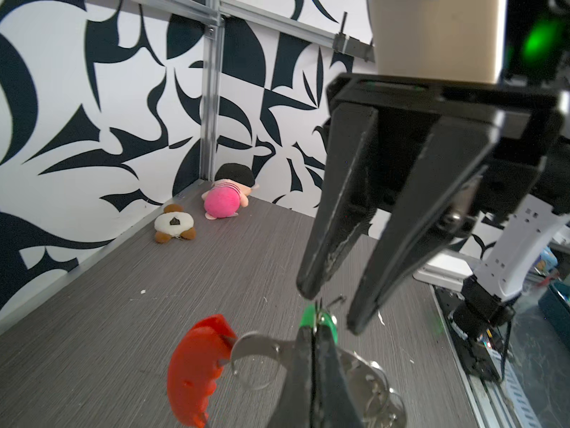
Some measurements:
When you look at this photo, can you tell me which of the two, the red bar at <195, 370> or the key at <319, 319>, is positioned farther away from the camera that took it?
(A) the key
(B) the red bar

B

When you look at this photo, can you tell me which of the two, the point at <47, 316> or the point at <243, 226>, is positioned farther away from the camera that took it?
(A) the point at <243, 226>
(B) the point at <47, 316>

A

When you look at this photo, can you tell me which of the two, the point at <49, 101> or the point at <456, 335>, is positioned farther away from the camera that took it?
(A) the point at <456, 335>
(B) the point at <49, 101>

A

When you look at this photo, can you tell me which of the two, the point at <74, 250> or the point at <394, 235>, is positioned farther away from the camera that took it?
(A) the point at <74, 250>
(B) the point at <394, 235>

A

